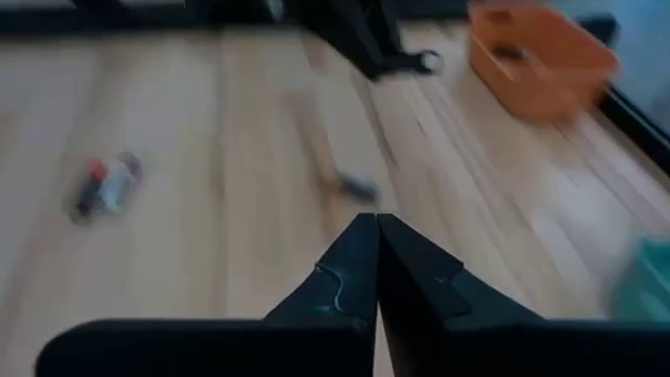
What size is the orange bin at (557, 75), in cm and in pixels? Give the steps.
Physical size ≈ 15.8 cm
Edges: (471, 19), (594, 103)
Size in the image = √((594 − 471)² + (103 − 19)²) = 149 px
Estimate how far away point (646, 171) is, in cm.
36.8
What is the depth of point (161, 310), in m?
0.257
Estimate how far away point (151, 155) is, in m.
0.357
